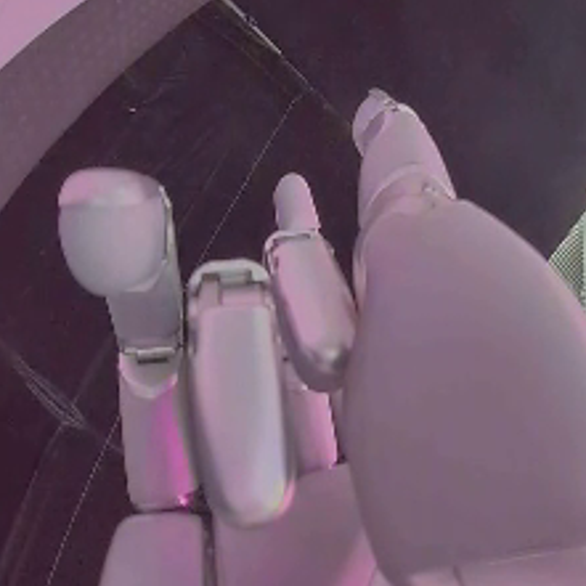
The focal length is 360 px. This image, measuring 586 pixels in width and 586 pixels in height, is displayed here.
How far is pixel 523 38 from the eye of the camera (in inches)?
28.14

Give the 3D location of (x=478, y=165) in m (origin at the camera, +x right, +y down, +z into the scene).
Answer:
(0.524, -0.293, 0.906)

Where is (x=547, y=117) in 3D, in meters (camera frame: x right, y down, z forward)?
(0.704, -0.399, 0.786)

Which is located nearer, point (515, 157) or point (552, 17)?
point (552, 17)

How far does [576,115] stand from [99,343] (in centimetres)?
130.3

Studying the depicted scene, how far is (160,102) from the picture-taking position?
0.78 m

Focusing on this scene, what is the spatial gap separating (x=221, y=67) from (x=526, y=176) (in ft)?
2.93

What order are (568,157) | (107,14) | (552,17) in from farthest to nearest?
(568,157)
(552,17)
(107,14)

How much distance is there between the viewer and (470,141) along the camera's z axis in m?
0.88

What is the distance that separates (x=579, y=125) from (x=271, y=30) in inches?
36.26

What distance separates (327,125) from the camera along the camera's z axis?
953 millimetres

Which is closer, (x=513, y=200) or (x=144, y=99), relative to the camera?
(x=144, y=99)

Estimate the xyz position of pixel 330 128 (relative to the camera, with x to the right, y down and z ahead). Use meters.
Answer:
(0.092, -0.364, 0.956)

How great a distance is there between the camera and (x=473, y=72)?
2.617 ft

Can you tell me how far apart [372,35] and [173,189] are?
58.3 cm

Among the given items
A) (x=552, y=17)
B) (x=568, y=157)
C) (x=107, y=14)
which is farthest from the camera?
(x=568, y=157)

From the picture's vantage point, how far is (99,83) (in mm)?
280

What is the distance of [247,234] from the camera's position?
0.85 metres

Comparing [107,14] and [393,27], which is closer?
[107,14]

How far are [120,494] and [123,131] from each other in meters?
0.61

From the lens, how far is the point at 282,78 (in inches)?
35.79

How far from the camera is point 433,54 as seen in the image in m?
0.81

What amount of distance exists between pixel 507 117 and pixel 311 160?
56.2 cm
